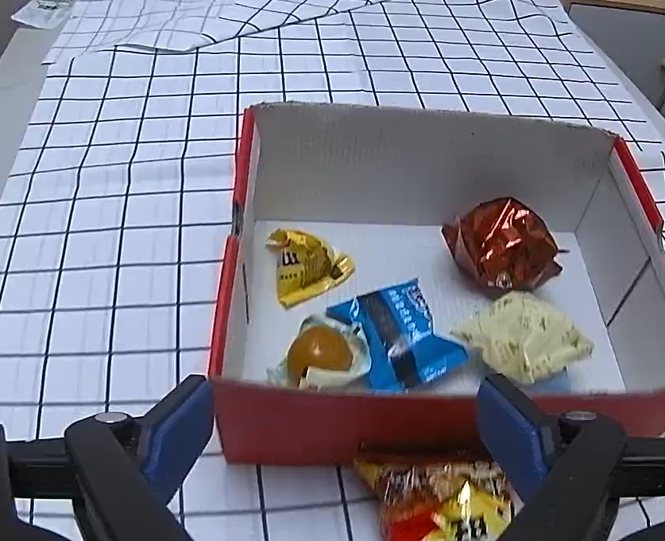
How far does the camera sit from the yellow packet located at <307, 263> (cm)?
Roughly 42 centimetres

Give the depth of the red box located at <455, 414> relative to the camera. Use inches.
Roughly 11 inches

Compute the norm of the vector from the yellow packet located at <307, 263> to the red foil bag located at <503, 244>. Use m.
Roughly 0.14 metres

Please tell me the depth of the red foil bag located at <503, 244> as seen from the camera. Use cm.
Roughly 41 centimetres

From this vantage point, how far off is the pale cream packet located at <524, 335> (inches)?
Roughly 14 inches

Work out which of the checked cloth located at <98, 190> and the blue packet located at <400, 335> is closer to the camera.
The blue packet

